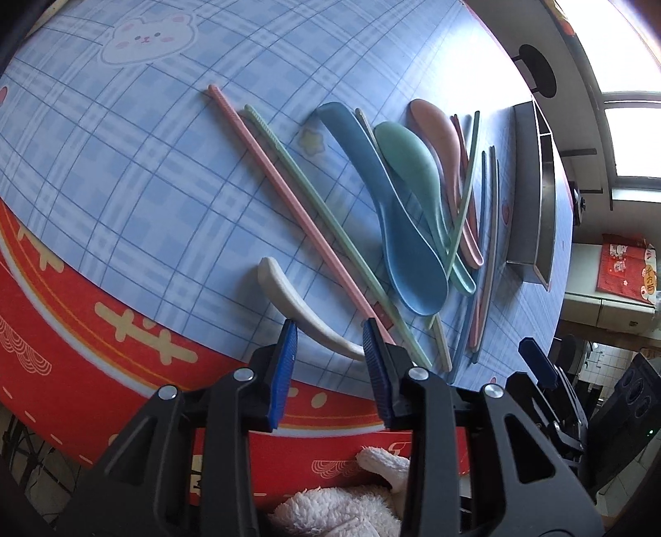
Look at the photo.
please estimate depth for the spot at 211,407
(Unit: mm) 61 millimeters.
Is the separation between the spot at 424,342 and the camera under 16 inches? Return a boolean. True
